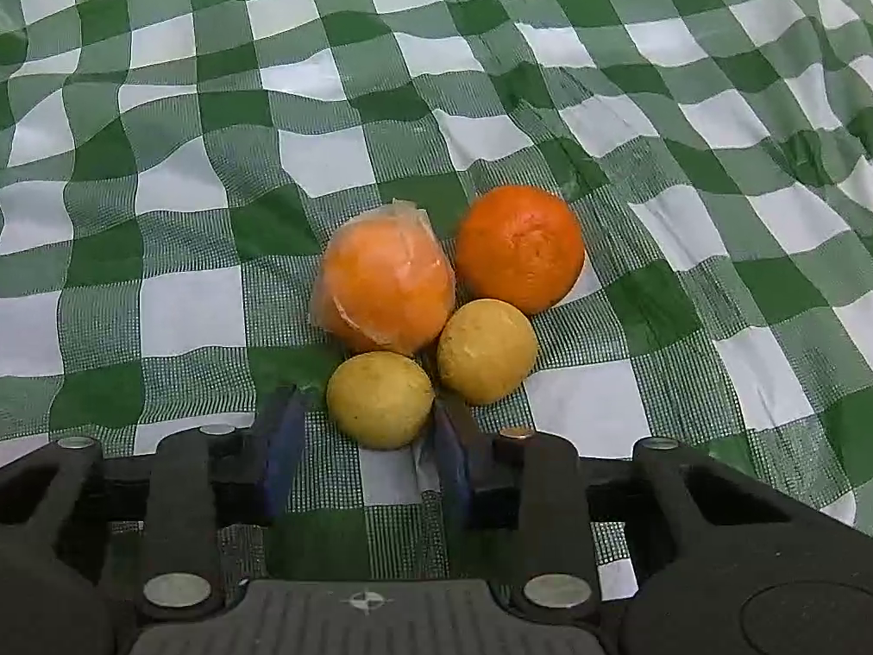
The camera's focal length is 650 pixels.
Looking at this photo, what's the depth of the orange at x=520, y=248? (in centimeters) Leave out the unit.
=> 17
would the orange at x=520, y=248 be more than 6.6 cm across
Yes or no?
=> No.
